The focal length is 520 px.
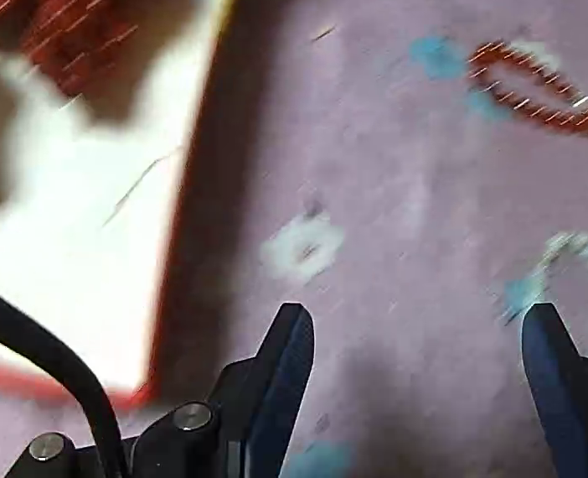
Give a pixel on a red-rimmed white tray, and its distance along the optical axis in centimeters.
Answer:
[183, 155], 15.0 centimeters

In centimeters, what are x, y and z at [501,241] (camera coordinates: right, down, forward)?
(8.0, 0.2, 18.8)

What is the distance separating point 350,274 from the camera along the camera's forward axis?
0.181 meters

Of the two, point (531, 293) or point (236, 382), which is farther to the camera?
point (531, 293)

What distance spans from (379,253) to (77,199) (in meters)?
0.109

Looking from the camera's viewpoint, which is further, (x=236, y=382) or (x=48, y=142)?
(x=48, y=142)

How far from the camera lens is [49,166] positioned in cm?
17.0

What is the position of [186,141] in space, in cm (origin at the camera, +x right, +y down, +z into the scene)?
(-3.3, -2.8, 15.0)

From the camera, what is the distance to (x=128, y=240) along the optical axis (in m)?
0.167

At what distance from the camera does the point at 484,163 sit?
19.7 centimetres

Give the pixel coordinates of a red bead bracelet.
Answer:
[539, 98]

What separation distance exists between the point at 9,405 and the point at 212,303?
87 mm

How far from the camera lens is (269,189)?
186 mm

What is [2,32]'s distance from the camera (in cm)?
18.0

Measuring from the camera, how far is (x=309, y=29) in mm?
206

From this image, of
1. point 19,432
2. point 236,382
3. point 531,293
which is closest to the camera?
point 236,382

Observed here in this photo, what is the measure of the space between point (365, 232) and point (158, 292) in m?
0.080

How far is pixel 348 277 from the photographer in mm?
180

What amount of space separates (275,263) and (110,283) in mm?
58
